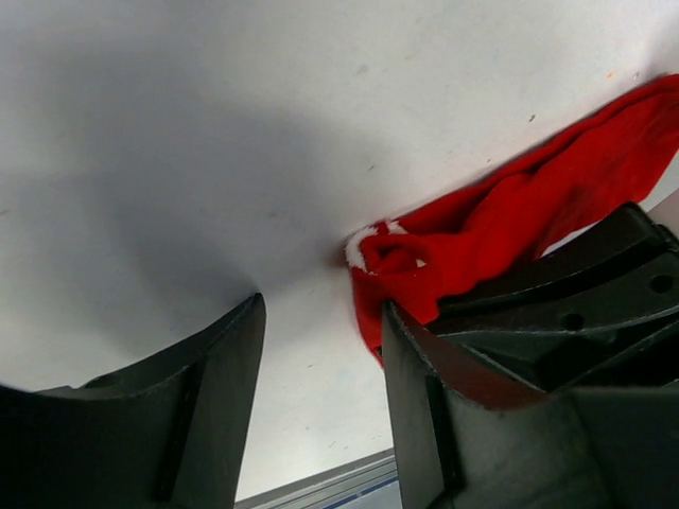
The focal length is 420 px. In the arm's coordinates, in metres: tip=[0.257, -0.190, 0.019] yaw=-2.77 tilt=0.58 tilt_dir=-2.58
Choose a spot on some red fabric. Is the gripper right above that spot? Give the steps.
Red fabric: at (607, 161)
Spot straight below the gripper: (303, 283)
Error right in the image ≈ 0.159 m
Error up in the image ≈ 0.011 m
Image right, in the arm's axes = (cos(yaw), sin(yaw)) = (cos(-2.77), sin(-2.77)) = (-0.932, -0.363)
Image up, in the arm's axes = (-sin(yaw), cos(yaw)) = (0.363, -0.932)
Move = error right · image right + error up · image up = 0.159 · (-0.932, -0.363) + 0.011 · (0.363, -0.932) = (-0.144, -0.068) m
New position = tip + move = (0.257, -0.190) + (-0.144, -0.068) = (0.113, -0.258) m
Length of the move = √((-0.144)² + (-0.068)²) = 0.159 m
Lined up (within 0.02 m)? 0.159 ≥ 0.02, so no
